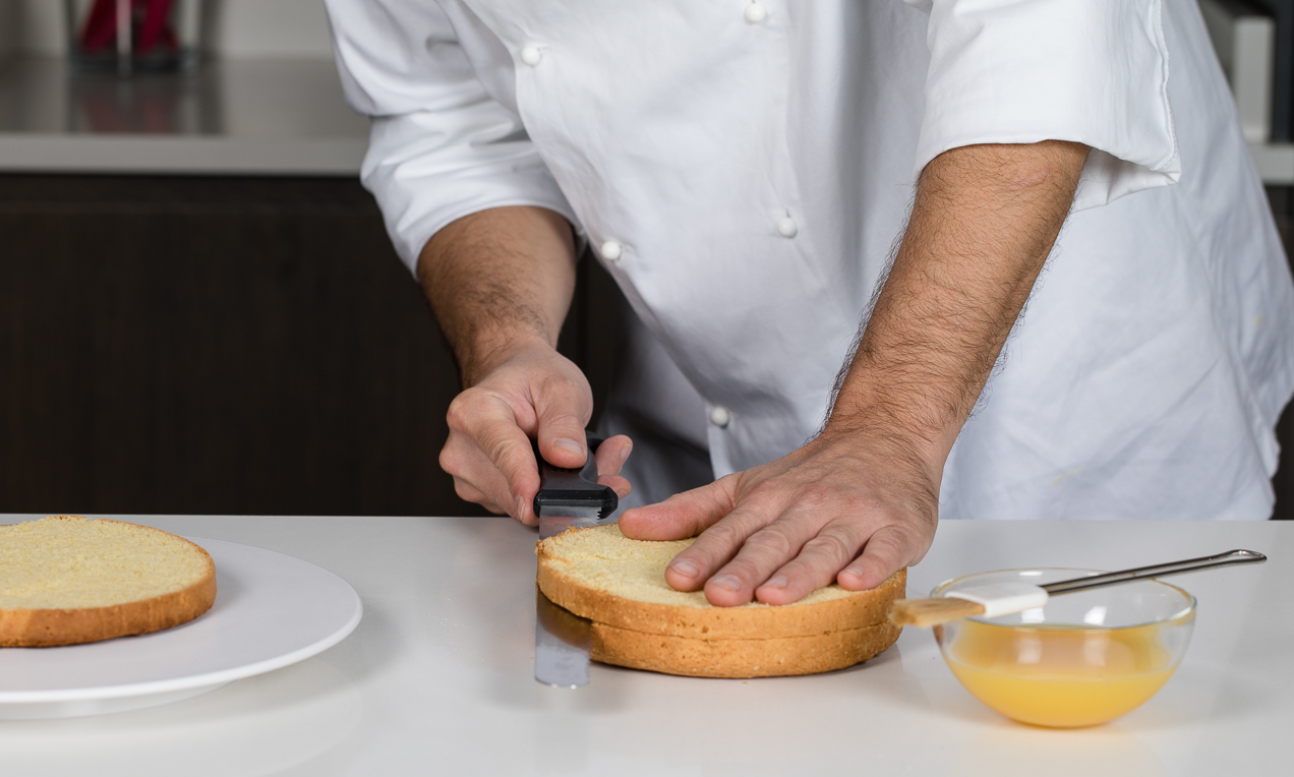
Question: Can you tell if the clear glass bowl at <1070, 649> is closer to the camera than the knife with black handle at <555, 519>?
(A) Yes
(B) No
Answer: A

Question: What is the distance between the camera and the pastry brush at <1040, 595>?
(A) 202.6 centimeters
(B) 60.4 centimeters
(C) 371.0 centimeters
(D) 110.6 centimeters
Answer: D

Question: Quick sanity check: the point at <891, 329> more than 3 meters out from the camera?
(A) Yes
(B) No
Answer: B

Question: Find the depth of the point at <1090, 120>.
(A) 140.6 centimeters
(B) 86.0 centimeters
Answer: A

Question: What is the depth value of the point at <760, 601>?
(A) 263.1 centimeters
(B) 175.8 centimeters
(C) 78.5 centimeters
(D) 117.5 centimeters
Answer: D

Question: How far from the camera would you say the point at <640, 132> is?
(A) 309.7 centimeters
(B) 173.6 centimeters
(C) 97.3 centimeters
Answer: B

